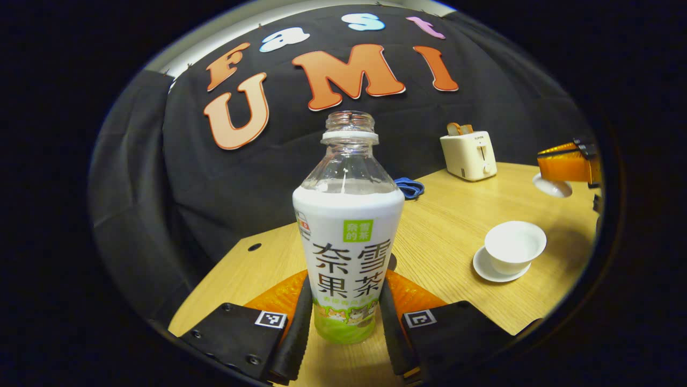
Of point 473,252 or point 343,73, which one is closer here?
point 473,252

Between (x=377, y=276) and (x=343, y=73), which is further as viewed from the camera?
(x=343, y=73)

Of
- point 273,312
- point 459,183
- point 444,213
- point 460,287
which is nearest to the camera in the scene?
point 273,312

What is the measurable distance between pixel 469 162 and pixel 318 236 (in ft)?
1.738

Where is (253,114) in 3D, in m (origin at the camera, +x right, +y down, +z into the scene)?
(-0.296, -0.305, 0.452)

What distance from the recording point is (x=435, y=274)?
183mm

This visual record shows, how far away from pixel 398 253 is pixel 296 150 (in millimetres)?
440

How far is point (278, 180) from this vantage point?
0.540 m

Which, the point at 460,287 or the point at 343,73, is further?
the point at 343,73

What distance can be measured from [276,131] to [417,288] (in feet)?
1.814

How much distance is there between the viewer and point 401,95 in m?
0.467

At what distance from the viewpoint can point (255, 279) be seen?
0.962 ft

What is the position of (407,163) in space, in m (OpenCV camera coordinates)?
(0.233, -0.135, 0.576)

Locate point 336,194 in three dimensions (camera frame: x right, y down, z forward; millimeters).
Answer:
(-3, -1, 76)

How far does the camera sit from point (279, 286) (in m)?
0.105

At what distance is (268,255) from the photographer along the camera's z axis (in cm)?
38.9

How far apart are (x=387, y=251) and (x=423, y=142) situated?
586mm

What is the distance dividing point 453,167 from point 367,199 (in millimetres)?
592

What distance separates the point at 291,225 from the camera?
22.54 inches

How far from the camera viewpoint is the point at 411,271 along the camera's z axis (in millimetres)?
207

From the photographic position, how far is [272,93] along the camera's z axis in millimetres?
436

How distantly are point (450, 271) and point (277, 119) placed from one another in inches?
23.48

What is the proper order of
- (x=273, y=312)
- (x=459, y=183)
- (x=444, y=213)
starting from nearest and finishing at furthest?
(x=273, y=312) < (x=444, y=213) < (x=459, y=183)
